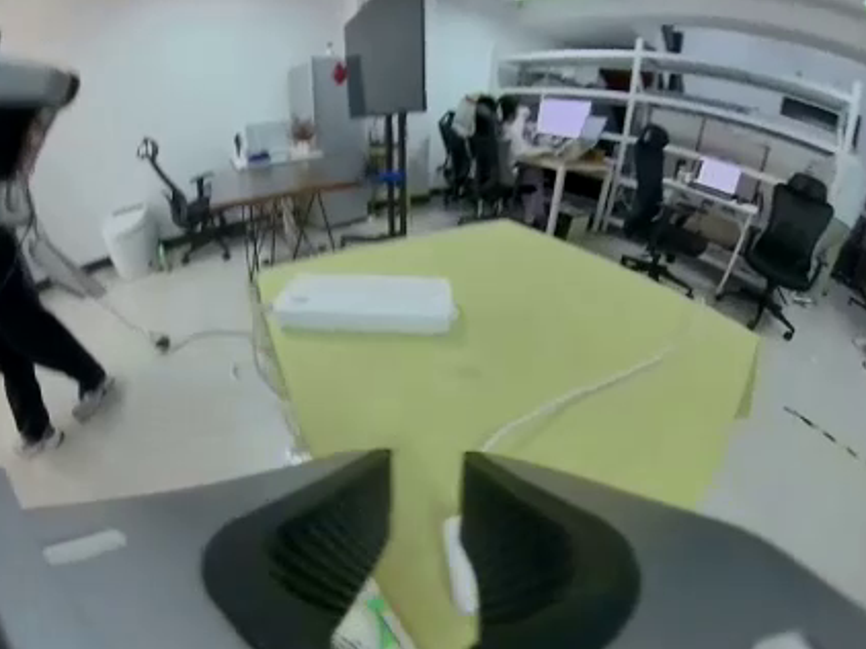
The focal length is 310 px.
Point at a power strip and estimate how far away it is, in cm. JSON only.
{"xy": [368, 309], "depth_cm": 35.1}
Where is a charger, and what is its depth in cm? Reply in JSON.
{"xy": [454, 563], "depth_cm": 15.5}
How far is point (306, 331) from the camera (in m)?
0.358
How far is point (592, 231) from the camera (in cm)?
300.5
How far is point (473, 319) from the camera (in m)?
0.390
